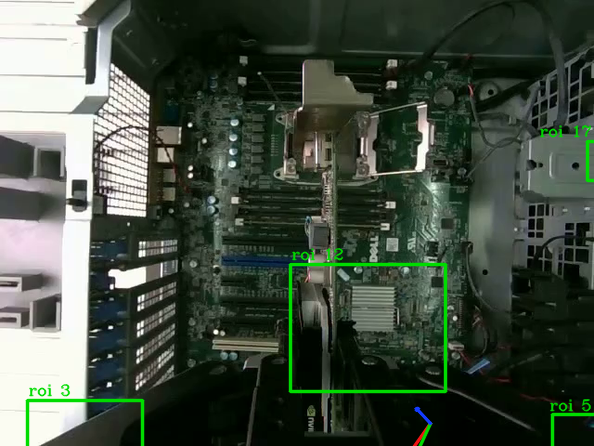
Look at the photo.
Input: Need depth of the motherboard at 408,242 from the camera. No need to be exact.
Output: 36 cm
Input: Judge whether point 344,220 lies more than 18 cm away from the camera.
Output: yes
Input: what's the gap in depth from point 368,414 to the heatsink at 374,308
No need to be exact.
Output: 27 cm
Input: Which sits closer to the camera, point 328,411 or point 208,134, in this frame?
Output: point 328,411
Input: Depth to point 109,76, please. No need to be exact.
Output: 23 cm
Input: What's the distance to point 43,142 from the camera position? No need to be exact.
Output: 39 cm
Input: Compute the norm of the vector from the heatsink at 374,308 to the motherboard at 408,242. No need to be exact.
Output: 7 cm
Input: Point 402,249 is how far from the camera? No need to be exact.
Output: 36 cm
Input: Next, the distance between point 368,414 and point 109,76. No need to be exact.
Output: 25 cm
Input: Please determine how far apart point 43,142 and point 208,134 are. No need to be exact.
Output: 18 cm
